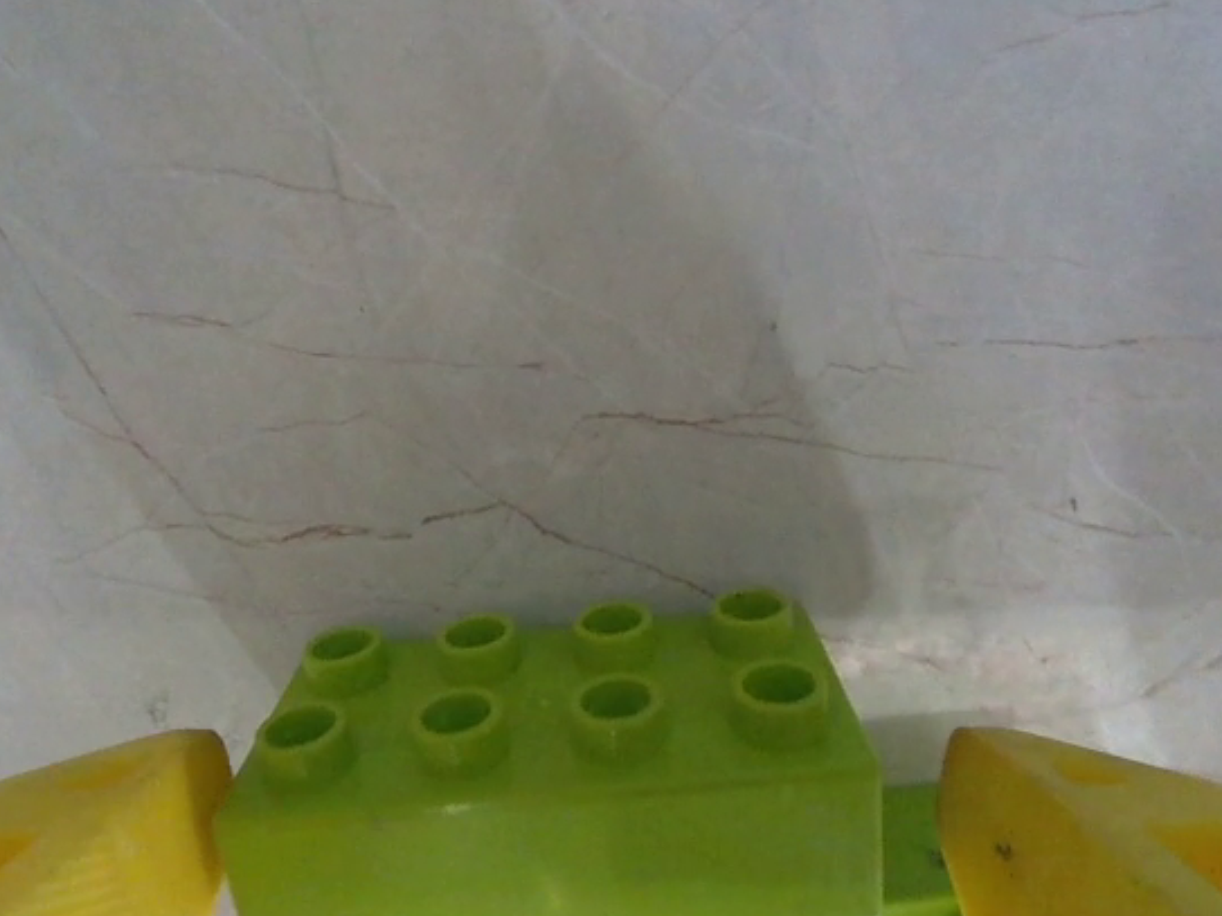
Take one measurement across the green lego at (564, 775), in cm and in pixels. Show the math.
Physical span ~ 6.2 cm
Opposite edges: (227, 801), (871, 752)
Span in pixels = sqrt((871 - 227)**2 + (801 - 752)**2) = 646 px
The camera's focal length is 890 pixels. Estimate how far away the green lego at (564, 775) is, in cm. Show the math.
Depth = focal length * physical span / span in pixels = 890 * 6.2 / 646 = 8.5 cm
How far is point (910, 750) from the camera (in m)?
0.116
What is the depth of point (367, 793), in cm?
8.4
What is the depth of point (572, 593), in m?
0.110
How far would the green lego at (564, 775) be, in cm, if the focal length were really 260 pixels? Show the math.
Depth = focal length * physical span / span in pixels = 260 * 6.2 / 646 = 2.5 cm
